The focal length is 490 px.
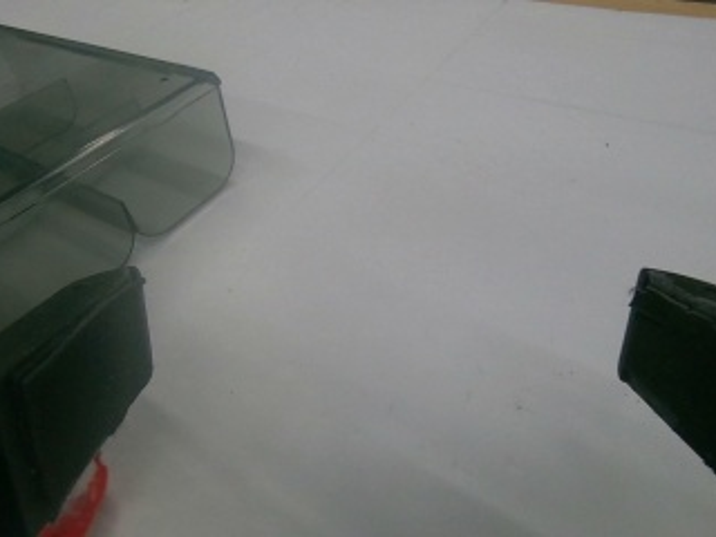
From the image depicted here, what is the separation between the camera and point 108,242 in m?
0.18

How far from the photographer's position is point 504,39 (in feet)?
1.08

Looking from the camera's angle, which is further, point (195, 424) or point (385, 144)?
point (385, 144)

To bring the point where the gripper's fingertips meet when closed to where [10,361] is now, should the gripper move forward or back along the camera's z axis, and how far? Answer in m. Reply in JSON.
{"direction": "back", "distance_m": 0.057}

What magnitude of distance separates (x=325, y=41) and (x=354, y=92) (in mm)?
82

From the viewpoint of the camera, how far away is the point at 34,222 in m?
0.15

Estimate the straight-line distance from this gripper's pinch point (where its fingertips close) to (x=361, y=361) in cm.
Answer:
4.7

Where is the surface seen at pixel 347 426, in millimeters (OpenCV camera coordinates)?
(-3, 45, 139)

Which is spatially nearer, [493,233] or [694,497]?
[694,497]

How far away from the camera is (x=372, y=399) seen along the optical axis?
0.14m

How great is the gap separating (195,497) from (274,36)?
0.32 metres

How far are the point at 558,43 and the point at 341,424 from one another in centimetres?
29.4

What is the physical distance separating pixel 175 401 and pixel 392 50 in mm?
268

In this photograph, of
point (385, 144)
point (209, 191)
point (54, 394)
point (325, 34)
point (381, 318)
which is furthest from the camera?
point (325, 34)

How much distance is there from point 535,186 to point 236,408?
0.15 metres

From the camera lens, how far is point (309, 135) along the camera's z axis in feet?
0.82

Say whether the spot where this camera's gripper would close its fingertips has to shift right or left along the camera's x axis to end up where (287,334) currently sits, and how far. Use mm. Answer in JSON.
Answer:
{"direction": "left", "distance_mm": 29}

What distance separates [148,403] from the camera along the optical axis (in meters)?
0.14

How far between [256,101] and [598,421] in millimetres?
236

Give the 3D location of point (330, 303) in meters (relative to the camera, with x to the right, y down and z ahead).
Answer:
(-0.010, 0.012, 0.171)

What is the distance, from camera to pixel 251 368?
0.15m

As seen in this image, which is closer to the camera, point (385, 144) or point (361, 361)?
point (361, 361)

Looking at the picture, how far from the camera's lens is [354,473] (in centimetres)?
12.9

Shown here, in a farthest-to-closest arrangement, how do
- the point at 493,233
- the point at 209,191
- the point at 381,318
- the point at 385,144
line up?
the point at 385,144
the point at 209,191
the point at 493,233
the point at 381,318

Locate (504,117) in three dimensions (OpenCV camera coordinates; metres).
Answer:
(0.076, -0.079, 0.255)

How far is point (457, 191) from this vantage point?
0.701 feet

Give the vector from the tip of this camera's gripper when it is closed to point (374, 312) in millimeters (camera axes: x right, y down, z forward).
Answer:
(0, 9, 55)
